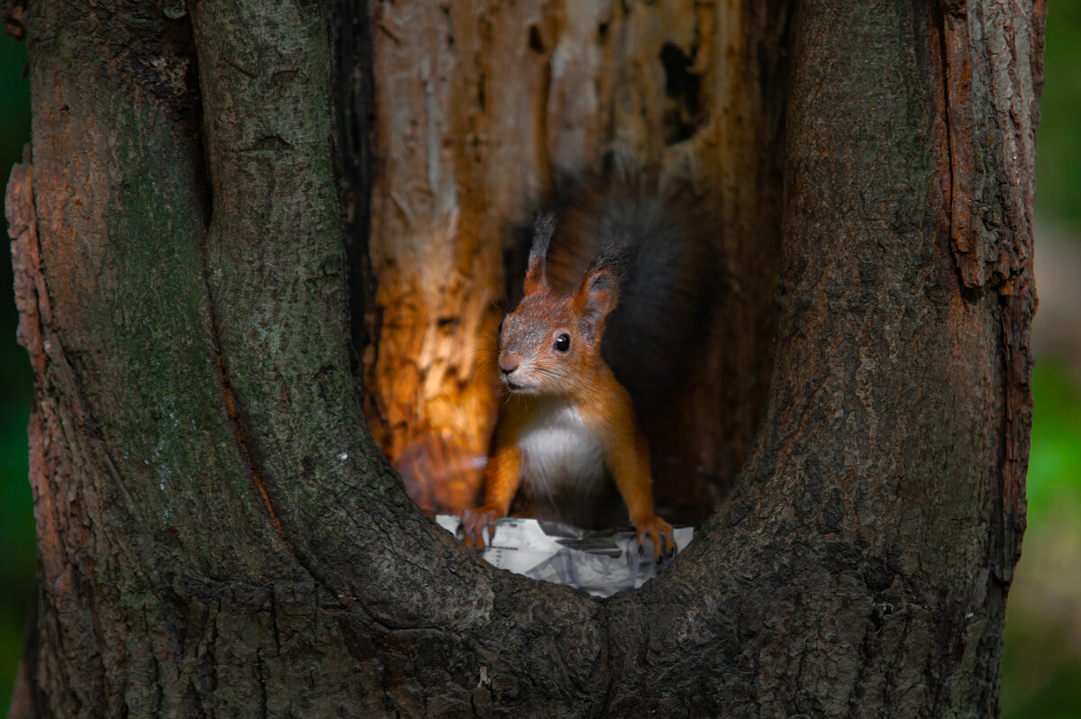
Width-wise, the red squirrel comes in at four inches.
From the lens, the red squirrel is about twenty-seven inches away.
